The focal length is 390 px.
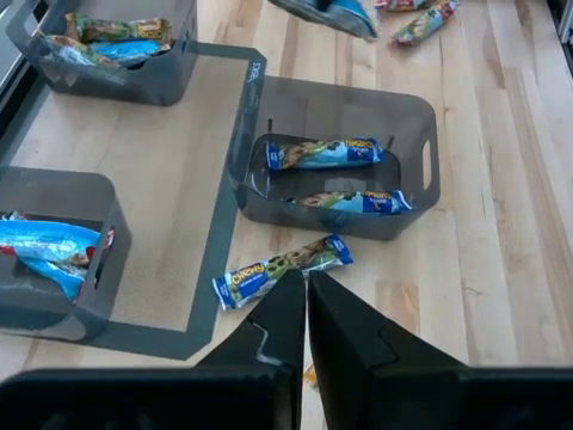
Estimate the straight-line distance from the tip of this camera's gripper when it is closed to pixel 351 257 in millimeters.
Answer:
281

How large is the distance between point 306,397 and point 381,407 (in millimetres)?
309

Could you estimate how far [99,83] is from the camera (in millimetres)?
460

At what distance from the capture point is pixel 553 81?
1.782 ft

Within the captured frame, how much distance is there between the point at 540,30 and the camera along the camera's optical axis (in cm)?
59.5

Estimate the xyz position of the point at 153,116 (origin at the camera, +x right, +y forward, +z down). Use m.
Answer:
(-0.166, 0.473, -0.122)

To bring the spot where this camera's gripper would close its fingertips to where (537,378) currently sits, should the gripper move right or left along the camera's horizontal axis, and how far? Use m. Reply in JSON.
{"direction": "right", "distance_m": 0.017}

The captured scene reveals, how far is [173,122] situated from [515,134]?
1.398 ft

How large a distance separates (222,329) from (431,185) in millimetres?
237

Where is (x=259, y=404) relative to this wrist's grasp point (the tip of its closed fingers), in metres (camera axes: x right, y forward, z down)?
(-0.008, -0.075, -0.003)

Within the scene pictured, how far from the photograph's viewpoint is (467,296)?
388mm

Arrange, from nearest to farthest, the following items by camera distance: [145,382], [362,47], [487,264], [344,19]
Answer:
[145,382] < [344,19] < [487,264] < [362,47]

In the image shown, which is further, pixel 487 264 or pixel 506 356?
pixel 487 264

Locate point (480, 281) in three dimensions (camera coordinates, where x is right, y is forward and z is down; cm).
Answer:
(19.6, 39.7, 6.7)

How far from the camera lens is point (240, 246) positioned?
0.398 m

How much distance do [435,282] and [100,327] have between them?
324 millimetres

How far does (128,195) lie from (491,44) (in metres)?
0.546

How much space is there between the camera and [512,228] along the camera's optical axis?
1.406 ft

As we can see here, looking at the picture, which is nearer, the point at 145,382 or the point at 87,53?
the point at 145,382

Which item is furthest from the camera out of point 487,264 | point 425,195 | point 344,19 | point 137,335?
point 487,264

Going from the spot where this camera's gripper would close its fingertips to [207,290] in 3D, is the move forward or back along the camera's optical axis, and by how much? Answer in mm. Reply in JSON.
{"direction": "forward", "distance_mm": 264}

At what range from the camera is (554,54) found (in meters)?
0.570

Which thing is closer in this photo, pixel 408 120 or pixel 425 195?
pixel 425 195

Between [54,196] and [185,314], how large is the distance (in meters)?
0.174

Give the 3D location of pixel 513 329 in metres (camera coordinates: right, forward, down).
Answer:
(0.217, 0.375, 0.109)

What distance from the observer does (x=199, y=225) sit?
407 mm

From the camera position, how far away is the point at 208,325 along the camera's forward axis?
35.8 centimetres
